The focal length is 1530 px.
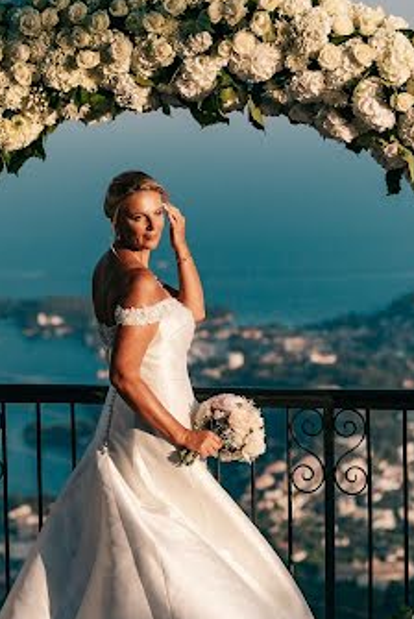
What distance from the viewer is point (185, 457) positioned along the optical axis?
5.54 m

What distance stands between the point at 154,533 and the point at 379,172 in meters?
1.60

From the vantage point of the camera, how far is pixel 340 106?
5.64 metres

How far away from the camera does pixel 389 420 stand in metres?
29.1

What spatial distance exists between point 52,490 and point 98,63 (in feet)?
86.9

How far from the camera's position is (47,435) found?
27651mm

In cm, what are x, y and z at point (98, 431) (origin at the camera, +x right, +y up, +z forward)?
(-40, -45, 568)

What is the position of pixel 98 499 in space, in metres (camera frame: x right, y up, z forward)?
(-0.40, -0.70, 5.59)

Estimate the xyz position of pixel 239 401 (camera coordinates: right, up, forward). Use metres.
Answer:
(0.12, -0.34, 5.58)

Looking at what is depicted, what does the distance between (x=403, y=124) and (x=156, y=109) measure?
0.96 m

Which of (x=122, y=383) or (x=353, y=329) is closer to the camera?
(x=122, y=383)

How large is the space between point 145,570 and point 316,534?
20.2m

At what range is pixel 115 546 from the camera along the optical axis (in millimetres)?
5514

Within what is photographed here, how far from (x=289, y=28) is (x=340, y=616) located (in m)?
11.8

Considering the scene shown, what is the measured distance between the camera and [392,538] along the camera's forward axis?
2452 cm

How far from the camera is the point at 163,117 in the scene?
5.81m

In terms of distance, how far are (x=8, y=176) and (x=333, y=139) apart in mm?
1309

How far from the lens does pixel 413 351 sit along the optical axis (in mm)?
32446

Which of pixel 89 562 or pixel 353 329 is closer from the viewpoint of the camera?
pixel 89 562

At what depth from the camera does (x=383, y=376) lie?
30.6m
